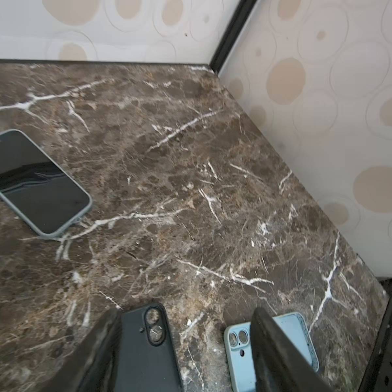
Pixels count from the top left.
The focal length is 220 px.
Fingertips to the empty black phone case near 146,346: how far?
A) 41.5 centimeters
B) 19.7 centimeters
B
